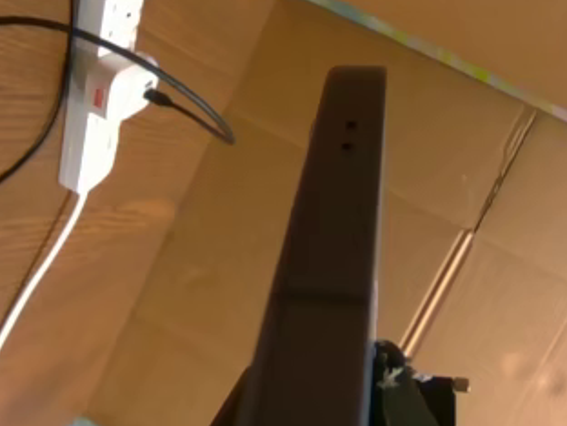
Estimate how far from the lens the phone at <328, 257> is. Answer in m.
Somewhere near 0.086 m.
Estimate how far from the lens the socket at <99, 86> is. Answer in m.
Somewhere near 0.474 m.
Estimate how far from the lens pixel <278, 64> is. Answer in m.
Somewhere near 0.938 m.
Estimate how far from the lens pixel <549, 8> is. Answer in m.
Somewhere near 0.516 m.
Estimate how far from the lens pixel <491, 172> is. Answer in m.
Somewhere near 0.895 m.
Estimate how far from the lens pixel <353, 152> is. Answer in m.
Somewhere near 0.108 m.
